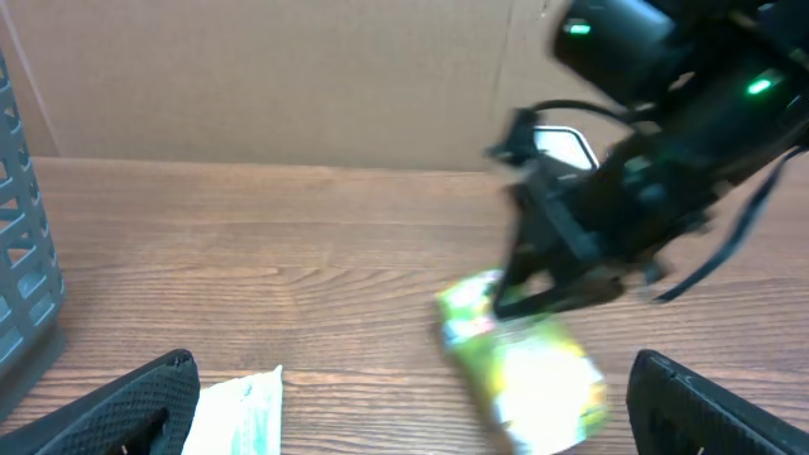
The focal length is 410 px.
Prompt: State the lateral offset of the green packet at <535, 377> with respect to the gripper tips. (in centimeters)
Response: 7.9 to the right

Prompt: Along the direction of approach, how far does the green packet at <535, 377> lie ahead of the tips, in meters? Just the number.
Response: 0.112

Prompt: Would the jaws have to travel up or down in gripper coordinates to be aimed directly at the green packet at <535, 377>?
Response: down

